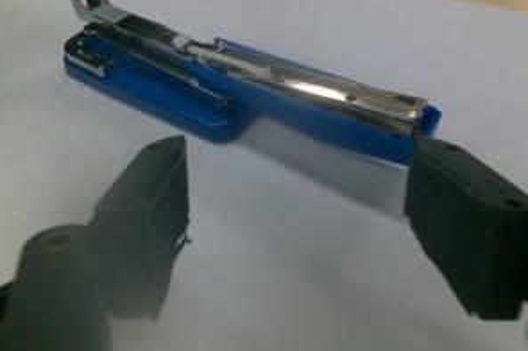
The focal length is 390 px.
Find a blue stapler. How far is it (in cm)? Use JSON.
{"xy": [203, 85], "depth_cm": 19.0}
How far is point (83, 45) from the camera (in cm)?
23.1
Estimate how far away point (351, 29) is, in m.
0.255
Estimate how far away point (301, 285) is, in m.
0.138
